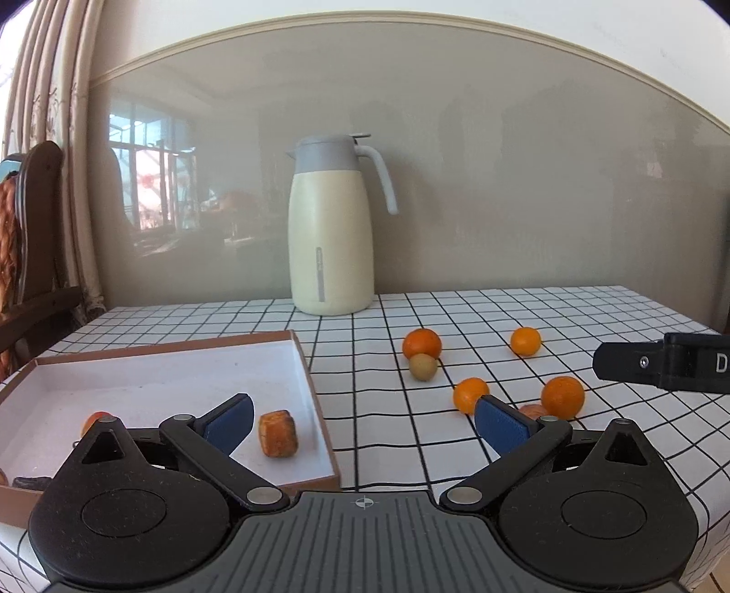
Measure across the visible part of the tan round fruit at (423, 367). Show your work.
Physical span ≈ 2.7 cm
Opposite edges: (409, 367), (437, 367)
Span in pixels = 437 - 409 = 28 px
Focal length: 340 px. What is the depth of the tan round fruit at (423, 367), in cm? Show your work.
Depth = focal length · physical span / span in pixels = 340 · 2.7 / 28 = 32.8 cm
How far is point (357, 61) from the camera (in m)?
0.506
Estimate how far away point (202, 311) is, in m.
0.556
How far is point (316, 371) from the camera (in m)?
0.354
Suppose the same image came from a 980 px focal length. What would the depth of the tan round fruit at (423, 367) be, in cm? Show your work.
Depth = focal length · physical span / span in pixels = 980 · 2.7 / 28 = 94.5 cm
